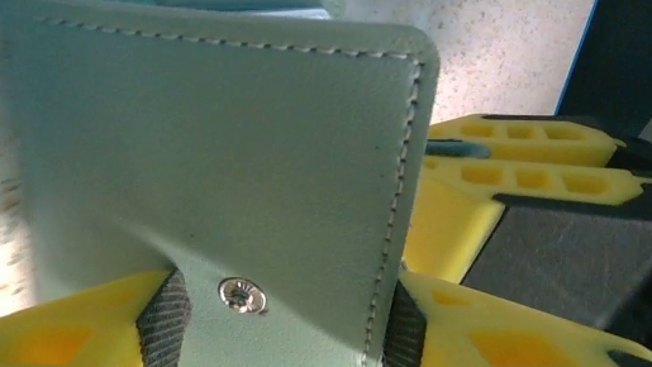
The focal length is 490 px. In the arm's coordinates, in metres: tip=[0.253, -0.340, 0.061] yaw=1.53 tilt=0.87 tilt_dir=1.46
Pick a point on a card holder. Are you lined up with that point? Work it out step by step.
Card holder: pixel (225, 192)
Spot straight below the gripper: (281, 295)
Gap right in the picture ≈ -0.005 m
Gap up in the picture ≈ 0.025 m
Picture right, in the arm's axes = (cos(yaw), sin(yaw)) = (cos(1.53), sin(1.53)) = (0.041, 0.999)
Picture up, in the arm's axes = (-sin(yaw), cos(yaw)) = (-0.999, 0.041)
Move = gap right × picture right + gap up × picture up = -0.005 × (0.041, 0.999) + 0.025 × (-0.999, 0.041) = (-0.025, -0.004) m
Target = tip + move = (0.253, -0.340) + (-0.025, -0.004) = (0.228, -0.344) m
Length of the move = √((-0.025)² + (-0.004)²) = 0.025 m
Lined up (within 0.02 m)? 0.025 ≥ 0.02, so no
